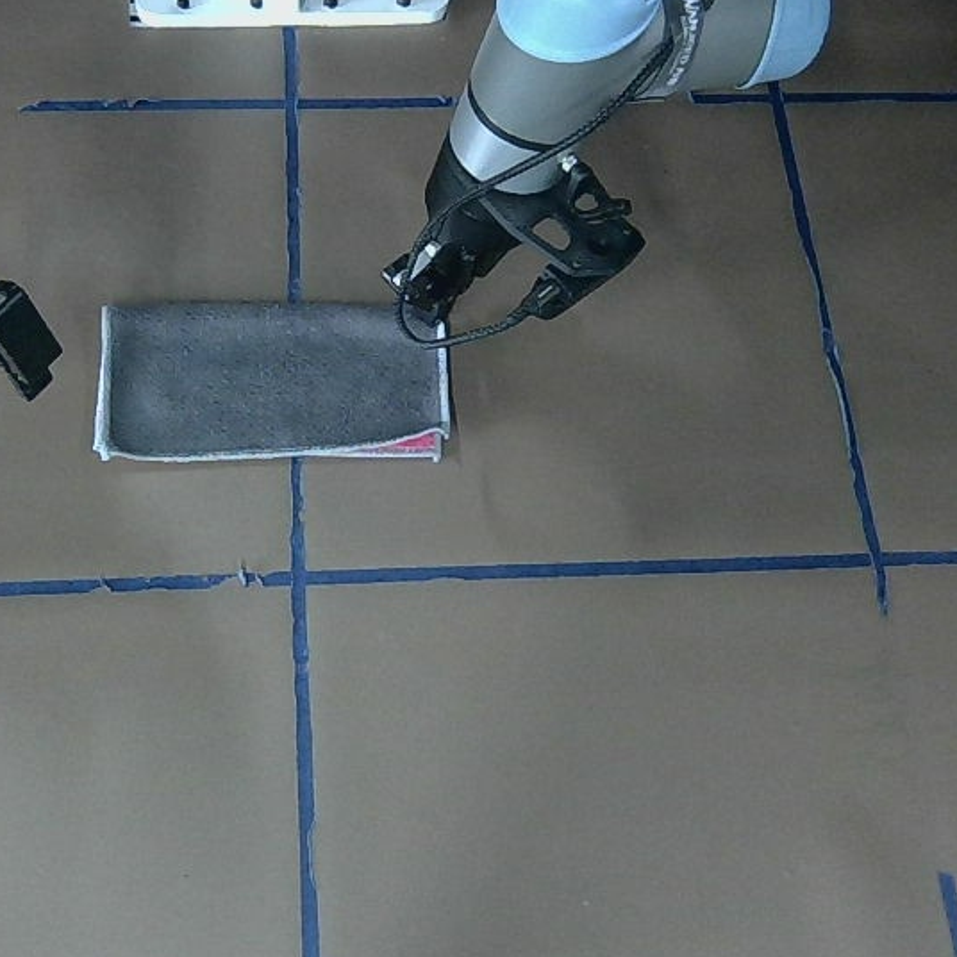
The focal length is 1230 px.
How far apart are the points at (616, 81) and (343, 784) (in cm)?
45.3
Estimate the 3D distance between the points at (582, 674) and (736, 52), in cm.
39.9
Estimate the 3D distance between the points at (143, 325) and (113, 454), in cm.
9.9
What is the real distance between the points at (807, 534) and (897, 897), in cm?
24.0
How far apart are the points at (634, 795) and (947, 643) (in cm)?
24.5
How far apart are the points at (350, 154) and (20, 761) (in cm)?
51.5
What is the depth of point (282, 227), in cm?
95.0
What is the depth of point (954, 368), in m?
0.92
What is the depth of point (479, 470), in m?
0.88
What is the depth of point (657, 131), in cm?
100.5
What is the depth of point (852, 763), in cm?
80.4
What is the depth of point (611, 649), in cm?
82.0
